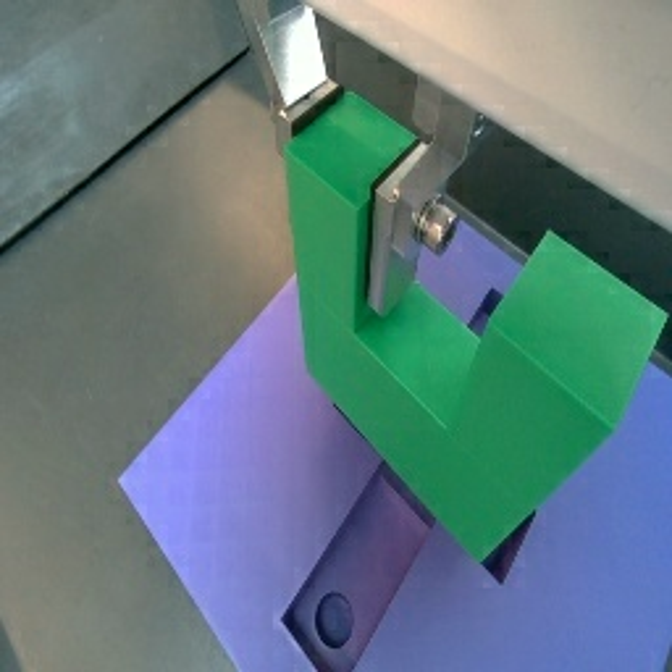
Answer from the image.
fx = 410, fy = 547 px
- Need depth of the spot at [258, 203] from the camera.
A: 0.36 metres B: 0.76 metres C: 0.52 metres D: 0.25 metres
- A: 0.36 metres
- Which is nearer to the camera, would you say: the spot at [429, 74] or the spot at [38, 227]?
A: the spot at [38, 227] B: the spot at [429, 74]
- B: the spot at [429, 74]
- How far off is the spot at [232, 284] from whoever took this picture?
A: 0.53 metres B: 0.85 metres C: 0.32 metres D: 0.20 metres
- C: 0.32 metres
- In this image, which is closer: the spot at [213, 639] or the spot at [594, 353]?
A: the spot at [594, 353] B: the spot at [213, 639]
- A: the spot at [594, 353]
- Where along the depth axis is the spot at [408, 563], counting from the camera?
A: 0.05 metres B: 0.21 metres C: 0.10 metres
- B: 0.21 metres
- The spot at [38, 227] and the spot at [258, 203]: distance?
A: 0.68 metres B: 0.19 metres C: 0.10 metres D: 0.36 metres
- B: 0.19 metres
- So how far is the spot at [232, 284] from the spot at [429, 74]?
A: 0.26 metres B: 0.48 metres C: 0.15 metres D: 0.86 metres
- A: 0.26 metres
